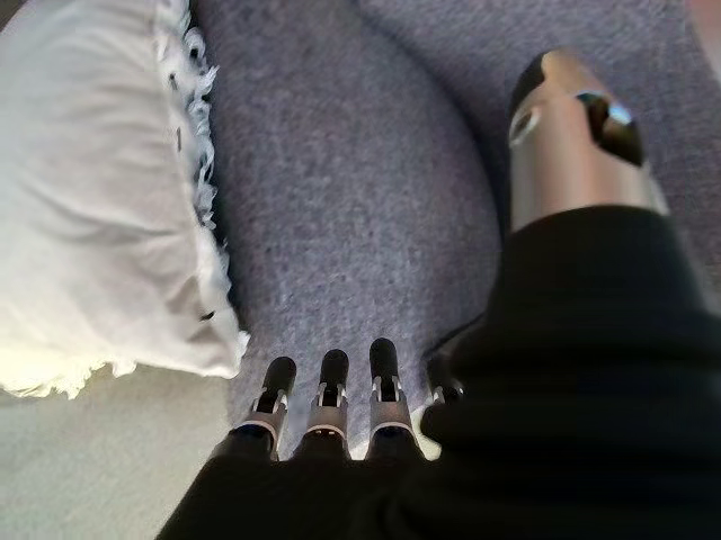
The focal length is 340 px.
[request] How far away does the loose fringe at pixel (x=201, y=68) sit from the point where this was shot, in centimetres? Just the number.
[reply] 31.7
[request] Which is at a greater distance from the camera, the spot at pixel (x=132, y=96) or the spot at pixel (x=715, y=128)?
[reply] spot at pixel (x=715, y=128)
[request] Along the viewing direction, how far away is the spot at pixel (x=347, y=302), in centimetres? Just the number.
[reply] 31.9
